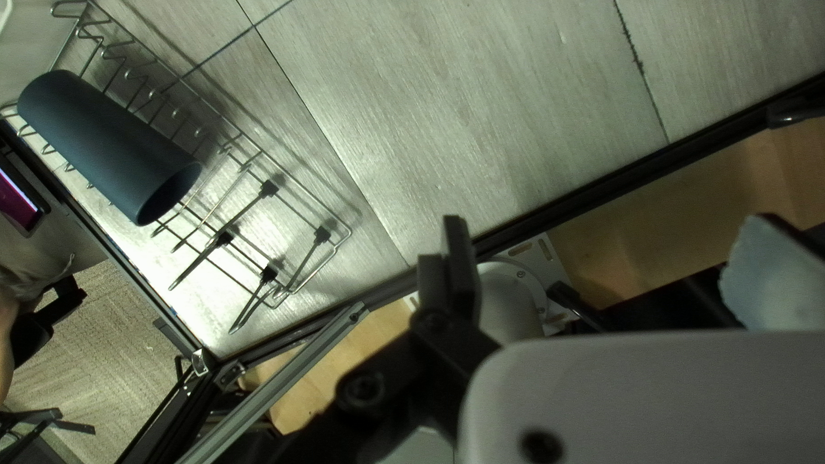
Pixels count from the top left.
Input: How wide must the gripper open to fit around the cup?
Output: Approximately 72 mm.
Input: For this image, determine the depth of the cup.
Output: Approximately 429 mm.
